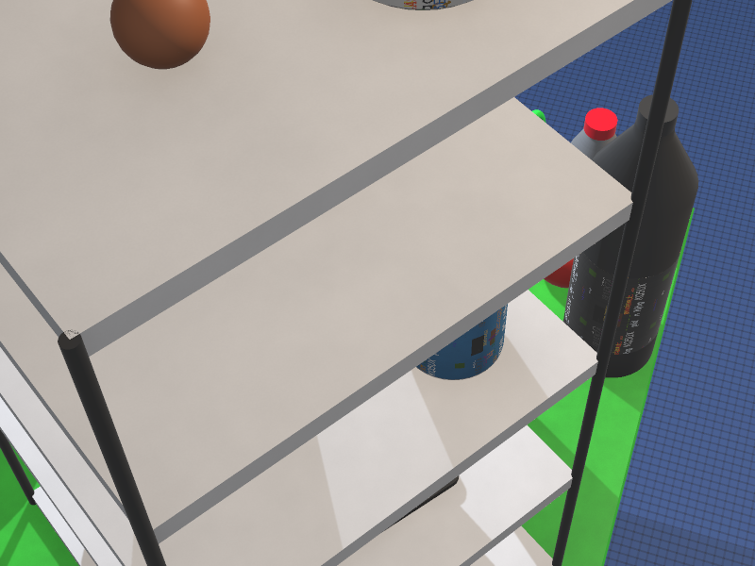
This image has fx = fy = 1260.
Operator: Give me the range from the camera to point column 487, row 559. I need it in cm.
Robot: Approximately 105.3cm.
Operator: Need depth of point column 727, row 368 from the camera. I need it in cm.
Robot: Approximately 206.8cm.
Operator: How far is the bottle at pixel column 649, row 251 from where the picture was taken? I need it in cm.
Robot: Approximately 102.2cm.
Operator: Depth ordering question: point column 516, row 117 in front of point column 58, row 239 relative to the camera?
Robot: Nope.
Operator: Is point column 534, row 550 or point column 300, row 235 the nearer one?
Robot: Point column 300, row 235.
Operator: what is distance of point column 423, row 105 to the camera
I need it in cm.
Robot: Approximately 50.3cm.
